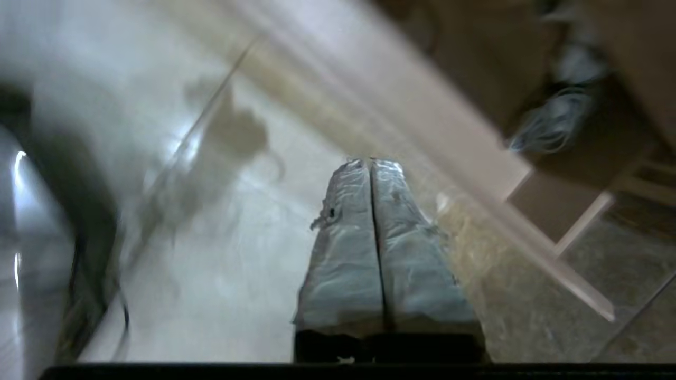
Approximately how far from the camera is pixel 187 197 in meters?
0.696

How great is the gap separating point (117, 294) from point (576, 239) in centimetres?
86.8

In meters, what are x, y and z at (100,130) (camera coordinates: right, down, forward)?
(-0.441, -0.112, 0.625)

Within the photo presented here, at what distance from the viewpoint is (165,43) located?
607mm

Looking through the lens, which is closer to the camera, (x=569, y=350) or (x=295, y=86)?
(x=569, y=350)

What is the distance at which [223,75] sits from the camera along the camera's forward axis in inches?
25.36

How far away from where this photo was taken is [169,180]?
67.8 centimetres

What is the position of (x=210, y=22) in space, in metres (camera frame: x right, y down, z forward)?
(-0.231, -0.306, 0.614)

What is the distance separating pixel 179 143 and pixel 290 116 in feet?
0.730

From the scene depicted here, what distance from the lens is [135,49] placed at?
1.972 ft

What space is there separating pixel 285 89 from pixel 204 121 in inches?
6.67

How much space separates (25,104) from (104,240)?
26.9cm

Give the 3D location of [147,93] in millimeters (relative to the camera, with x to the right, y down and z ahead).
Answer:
(-352, -181, 625)

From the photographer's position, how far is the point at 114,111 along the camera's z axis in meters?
0.621

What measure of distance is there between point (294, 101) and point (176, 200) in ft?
1.029

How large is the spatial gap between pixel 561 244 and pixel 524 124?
0.696ft

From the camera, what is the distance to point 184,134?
0.659 m

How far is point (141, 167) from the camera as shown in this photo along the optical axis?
0.659 m

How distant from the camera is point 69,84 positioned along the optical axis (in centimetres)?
59.4

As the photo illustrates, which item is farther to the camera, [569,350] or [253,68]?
[253,68]
